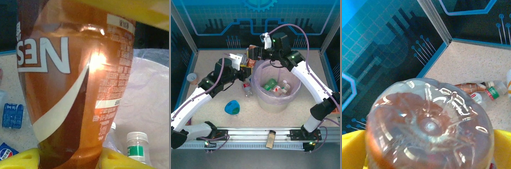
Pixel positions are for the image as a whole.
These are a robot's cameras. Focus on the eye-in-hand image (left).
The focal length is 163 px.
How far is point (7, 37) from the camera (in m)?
0.58
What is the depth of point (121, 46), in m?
0.06
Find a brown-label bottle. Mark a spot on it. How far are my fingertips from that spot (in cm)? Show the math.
Where the fingertips would meet: at (69, 158), depth ≈ 9.3 cm
Brown-label bottle: at (71, 82), depth ≈ 6.0 cm
Ahead = object depth - fingertip depth = 6.0 - 9.3 = -3.3 cm
Right of the fingertips ≈ 0.0 cm
Down from the fingertips ≈ -4.0 cm
Total distance = √(ahead² + right² + down²) = √((-3.3)² + 0.0² + (-4.0)²) = 5.2 cm
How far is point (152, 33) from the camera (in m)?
0.13
